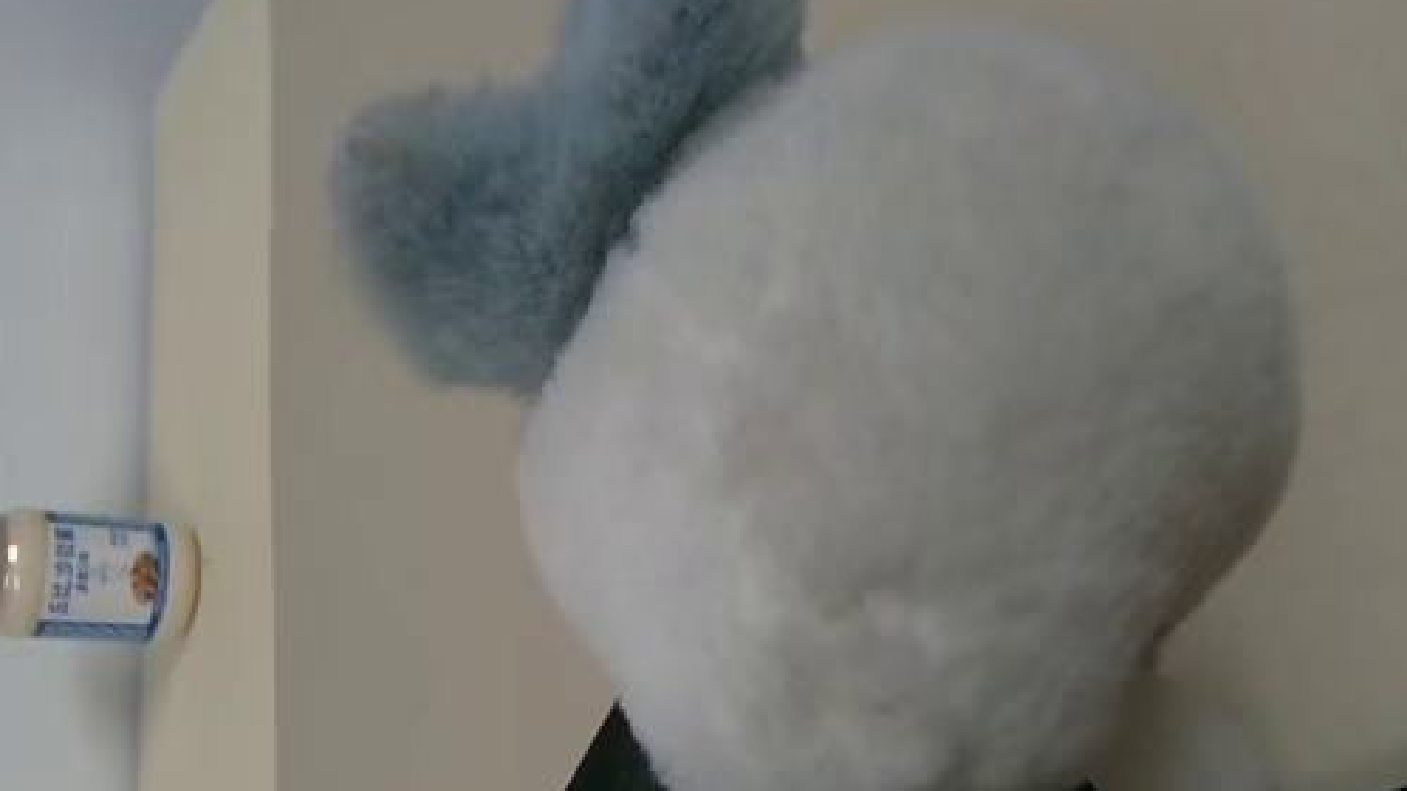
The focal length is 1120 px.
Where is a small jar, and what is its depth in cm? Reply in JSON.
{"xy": [69, 577], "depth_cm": 49.5}
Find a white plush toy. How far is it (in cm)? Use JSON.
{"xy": [928, 549], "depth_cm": 5.8}
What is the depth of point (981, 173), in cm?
6.1
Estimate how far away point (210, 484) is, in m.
0.529
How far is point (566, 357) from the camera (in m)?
0.070
